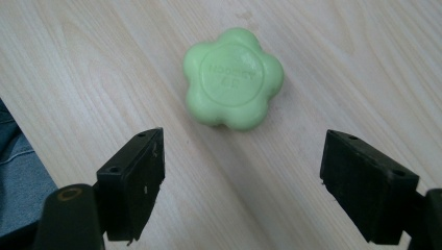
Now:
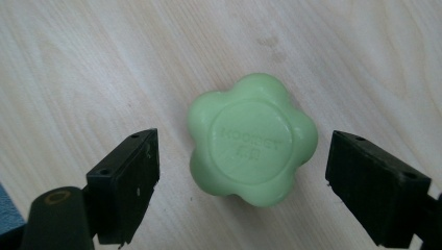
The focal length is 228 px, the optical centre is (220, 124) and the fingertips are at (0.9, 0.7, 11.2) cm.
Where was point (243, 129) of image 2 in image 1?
[226, 65]
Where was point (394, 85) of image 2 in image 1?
[344, 45]
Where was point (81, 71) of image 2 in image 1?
[97, 44]
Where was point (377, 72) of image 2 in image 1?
[330, 35]
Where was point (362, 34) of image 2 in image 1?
[316, 8]
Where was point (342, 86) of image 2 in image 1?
[304, 47]
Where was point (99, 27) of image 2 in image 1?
[110, 8]
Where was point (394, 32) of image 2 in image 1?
[340, 5]
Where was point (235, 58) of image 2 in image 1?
[218, 29]
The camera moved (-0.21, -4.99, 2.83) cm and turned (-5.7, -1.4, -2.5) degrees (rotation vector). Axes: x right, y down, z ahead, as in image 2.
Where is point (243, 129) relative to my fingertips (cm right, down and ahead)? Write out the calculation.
In image 1: (226, 65)
Lens distortion: small
With the camera's turn undone = (226, 65) rotated by (5.7, 1.4, 2.5) degrees = (235, 40)
Parallax in y = 40 - 129 = -89 px
Pixels from centre = 40 - 124 = -84 px
Depth = (focal length * move down - pixels from centre * move ahead) / parallax = (228 * (-4.99) - (-84) * 2.83) / (-89) = (-1137.72 - (-237.72)) / (-89) = -900 / (-89) = 10.1 cm
Right of the camera = (x - centre x) * depth / focal length = (243 - 220) * 10.1 / 228 = 1.0 cm
Down from the camera = (y - centre y) * depth / focal length = (129 - 124) * 10.1 / 228 = 0.2 cm
Offset = (right, down, depth) - fingertips = (1.0, 0.2, 10.1) - (0.9, 0.7, 11.2) = (0.1, -0.5, -1.1) cm
Between the fingers? yes
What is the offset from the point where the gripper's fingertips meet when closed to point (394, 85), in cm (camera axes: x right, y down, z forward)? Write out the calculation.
In image 1: (344, 45)
Lens distortion: small
With the camera's turn undone = (344, 45) rotated by (5.7, 1.4, 2.5) degrees = (361, 23)
Parallax in y = 23 - 85 = -62 px
Pixels from centre = 23 - 124 = -101 px
Depth = (focal length * move down - pixels from centre * move ahead) / parallax = (228 * (-4.99) - (-101) * 2.83) / (-62) = (-1137.72 - (-285.83)) / (-62) = -851.89 / (-62) = 13.7 cm
Right of the camera: about 10.6 cm
Down from the camera: about -2.4 cm
Offset = (right, down, depth) - fingertips = (10.6, -2.4, 13.7) - (0.9, 0.7, 11.2) = (9.7, -3.1, 2.5) cm
Between the fingers? no
